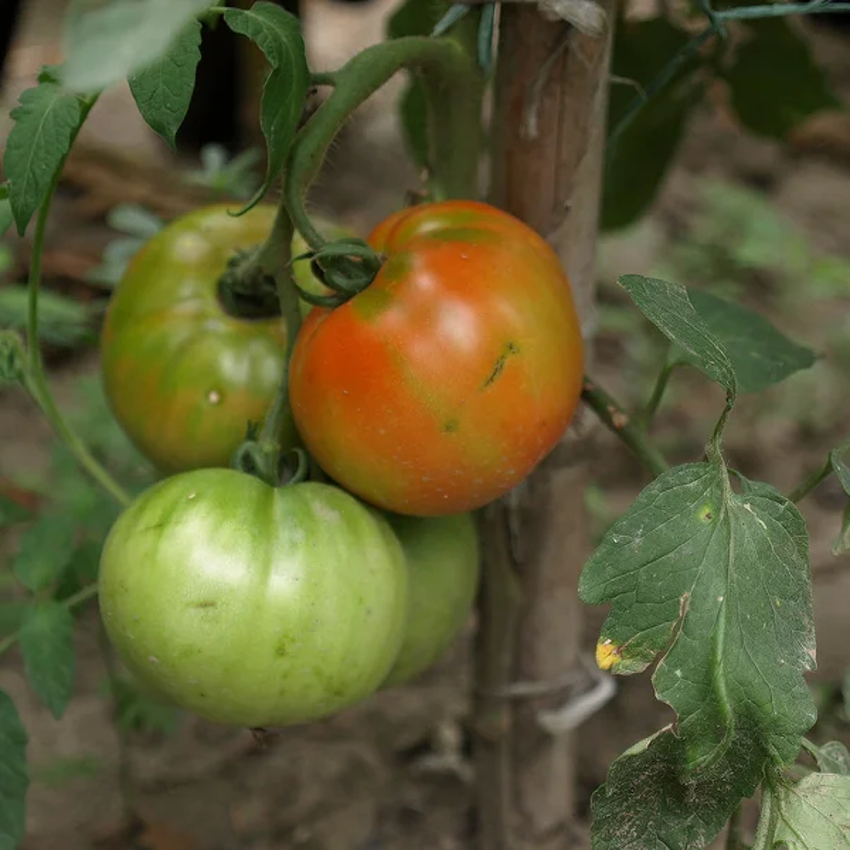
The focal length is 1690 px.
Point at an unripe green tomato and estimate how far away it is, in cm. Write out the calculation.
Position in the image: (252, 597)
Opposite edges: (102, 571), (403, 622)
Size in pixels = √((403 - 102)² + (622 - 571)²) = 305 px
Actual size ≈ 7.4 cm
Depth = focal length × actual size / size in pixels = 1690 × 7.4 / 305 = 41.0 cm
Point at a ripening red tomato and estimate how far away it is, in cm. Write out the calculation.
Position in the image: (441, 363)
Opposite edges: (361, 496), (526, 227)
Size in pixels = √((526 - 361)² + (496 - 227)²) = 316 px
Actual size ≈ 7.8 cm
Depth = focal length × actual size / size in pixels = 1690 × 7.8 / 316 = 41.7 cm
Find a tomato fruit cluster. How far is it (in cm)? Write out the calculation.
Position in the image: (371, 431)
Opposite edges: (155, 690), (503, 214)
Size in pixels = √((503 - 155)² + (690 - 214)²) = 590 px
Actual size ≈ 14.5 cm
Depth = focal length × actual size / size in pixels = 1690 × 14.5 / 590 = 41.5 cm
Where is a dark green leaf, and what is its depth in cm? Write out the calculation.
Position in the image: (713, 615)
Opposite edges: (670, 471), (758, 782)
Size in pixels = √((758 - 670)² + (782 - 471)²) = 323 px
Actual size ≈ 7.2 cm
Depth = focal length × actual size / size in pixels = 1690 × 7.2 / 323 = 37.7 cm
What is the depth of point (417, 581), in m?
0.461
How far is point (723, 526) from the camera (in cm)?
38.0
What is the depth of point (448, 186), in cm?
47.9
